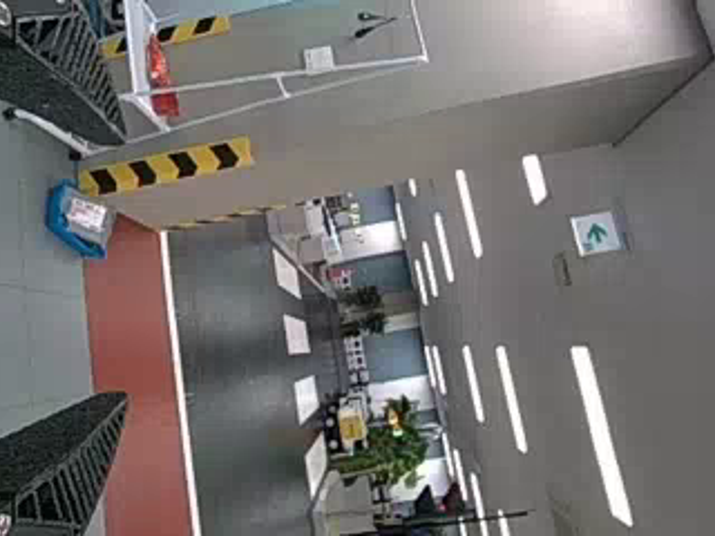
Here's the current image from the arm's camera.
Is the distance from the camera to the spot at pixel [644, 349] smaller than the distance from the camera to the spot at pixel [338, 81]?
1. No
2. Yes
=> 1.
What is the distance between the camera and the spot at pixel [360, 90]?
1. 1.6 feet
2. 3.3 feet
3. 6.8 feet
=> 3.
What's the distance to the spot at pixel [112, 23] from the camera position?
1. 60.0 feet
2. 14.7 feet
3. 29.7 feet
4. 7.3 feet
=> 4.
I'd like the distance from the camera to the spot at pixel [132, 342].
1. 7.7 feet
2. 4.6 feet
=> 1.
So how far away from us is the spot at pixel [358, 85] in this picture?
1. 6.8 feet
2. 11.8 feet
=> 1.
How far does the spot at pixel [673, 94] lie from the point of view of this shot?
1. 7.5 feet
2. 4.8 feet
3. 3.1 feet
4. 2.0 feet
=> 1.
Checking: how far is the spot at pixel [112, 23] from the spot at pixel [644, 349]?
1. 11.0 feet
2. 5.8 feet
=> 1.
